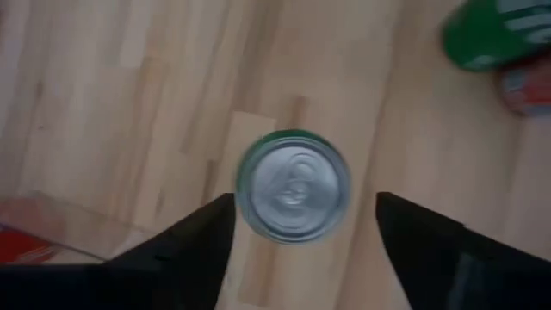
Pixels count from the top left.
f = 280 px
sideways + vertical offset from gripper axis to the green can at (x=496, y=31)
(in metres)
right by 0.151 m, up by 0.074 m
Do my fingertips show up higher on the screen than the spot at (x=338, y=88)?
no
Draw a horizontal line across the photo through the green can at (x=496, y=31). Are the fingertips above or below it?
below
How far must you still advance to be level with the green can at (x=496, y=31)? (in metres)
0.128 m
